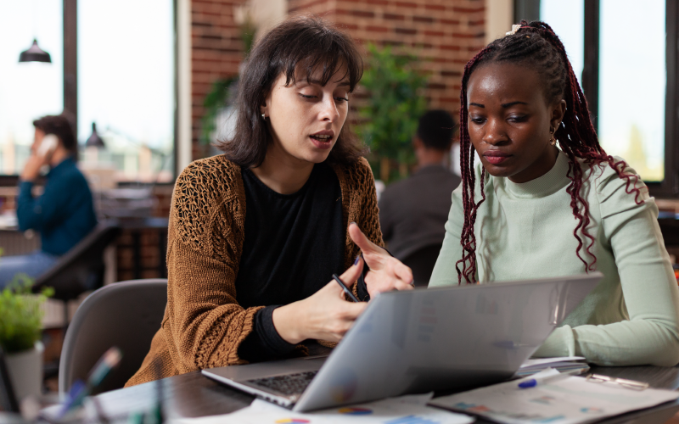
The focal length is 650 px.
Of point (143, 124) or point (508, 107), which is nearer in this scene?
point (508, 107)

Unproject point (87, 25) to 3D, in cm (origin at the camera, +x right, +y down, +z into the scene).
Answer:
(-195, -145, 504)

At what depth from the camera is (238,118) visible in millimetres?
1347

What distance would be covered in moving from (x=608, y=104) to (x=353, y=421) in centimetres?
378

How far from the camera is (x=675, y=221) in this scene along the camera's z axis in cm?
272

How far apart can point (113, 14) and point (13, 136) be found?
122 centimetres

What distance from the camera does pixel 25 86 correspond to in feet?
15.8

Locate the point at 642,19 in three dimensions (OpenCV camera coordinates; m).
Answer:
(1.77, -1.12, 3.79)

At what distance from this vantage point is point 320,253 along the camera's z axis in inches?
52.5

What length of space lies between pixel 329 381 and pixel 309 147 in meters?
0.63

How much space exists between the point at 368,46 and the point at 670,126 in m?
1.87

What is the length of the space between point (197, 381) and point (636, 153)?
141 inches

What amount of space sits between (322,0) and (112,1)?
6.07ft

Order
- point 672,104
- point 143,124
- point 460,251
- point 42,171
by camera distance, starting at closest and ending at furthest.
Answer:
point 460,251 < point 672,104 < point 42,171 < point 143,124

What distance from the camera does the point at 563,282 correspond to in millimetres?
759

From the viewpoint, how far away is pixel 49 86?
193 inches

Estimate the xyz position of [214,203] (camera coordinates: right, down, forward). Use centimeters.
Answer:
(-23, -2, 118)

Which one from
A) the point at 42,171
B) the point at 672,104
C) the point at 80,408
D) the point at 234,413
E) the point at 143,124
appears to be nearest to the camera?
the point at 80,408

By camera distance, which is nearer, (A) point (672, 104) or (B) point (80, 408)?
(B) point (80, 408)

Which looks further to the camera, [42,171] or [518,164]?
[42,171]

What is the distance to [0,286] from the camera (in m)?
3.40

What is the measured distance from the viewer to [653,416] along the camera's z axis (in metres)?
0.75

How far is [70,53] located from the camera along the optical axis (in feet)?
16.3
